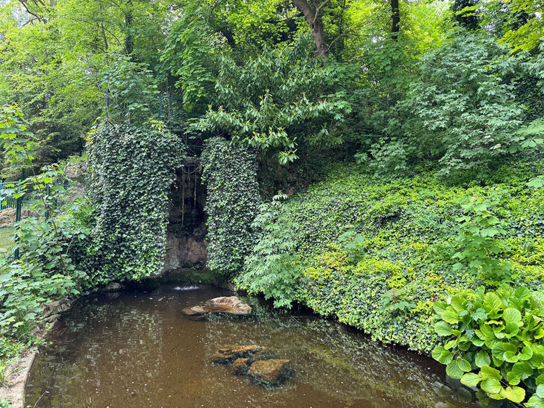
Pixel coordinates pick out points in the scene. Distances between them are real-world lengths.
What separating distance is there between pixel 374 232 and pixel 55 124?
13.0 metres

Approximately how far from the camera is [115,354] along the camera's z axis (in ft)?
15.1

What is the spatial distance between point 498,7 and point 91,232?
13003 mm

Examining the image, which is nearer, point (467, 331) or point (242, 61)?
point (467, 331)

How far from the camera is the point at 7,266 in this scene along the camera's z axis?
16.3 ft

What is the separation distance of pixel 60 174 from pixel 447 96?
8474 millimetres

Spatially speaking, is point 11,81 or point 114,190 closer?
point 114,190

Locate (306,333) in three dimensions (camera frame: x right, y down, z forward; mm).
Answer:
(651, 2443, 5438)

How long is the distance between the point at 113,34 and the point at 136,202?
7377 millimetres

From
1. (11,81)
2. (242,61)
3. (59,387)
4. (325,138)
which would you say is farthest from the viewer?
(11,81)

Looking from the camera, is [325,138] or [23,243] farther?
[325,138]

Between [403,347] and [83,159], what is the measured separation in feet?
32.6

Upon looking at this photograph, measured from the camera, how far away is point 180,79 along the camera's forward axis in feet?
29.3

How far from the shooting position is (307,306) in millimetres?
6137

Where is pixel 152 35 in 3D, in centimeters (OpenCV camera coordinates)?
(-416, -587, 1005)

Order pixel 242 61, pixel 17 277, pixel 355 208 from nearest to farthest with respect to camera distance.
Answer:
pixel 17 277
pixel 355 208
pixel 242 61

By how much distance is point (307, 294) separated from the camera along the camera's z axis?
608 cm

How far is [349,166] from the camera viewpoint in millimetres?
8875

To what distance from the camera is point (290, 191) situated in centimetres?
885

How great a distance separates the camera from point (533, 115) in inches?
265

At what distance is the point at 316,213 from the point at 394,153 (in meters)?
2.49

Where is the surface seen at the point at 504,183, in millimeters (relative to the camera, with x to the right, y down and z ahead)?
(4640, -401, 5734)

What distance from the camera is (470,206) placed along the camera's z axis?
4.35m
